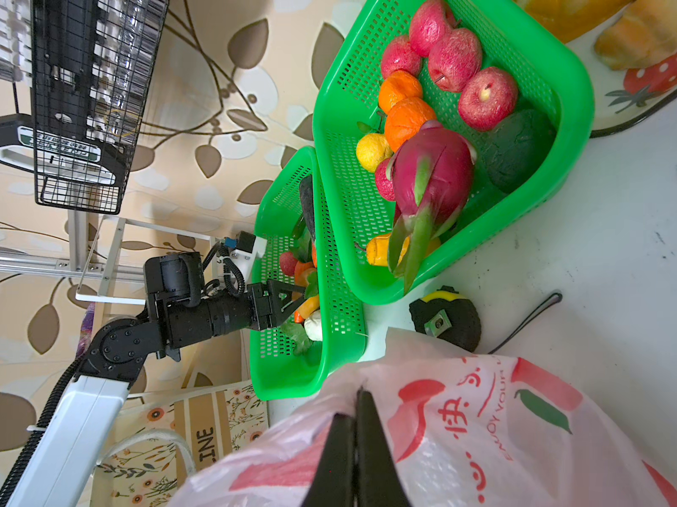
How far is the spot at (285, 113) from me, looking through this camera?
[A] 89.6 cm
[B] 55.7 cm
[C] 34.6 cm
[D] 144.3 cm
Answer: B
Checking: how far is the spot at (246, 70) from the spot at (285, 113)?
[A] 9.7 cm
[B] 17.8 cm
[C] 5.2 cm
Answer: A
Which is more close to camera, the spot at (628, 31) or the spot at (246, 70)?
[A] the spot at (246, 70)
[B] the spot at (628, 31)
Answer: B
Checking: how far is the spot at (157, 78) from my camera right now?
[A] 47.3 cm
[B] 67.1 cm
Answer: A
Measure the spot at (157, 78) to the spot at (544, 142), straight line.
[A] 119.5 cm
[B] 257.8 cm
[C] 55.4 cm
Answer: C
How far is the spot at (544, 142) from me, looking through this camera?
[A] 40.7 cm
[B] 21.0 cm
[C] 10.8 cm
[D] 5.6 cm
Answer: B
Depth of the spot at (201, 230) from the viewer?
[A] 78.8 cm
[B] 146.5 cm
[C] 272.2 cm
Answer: A
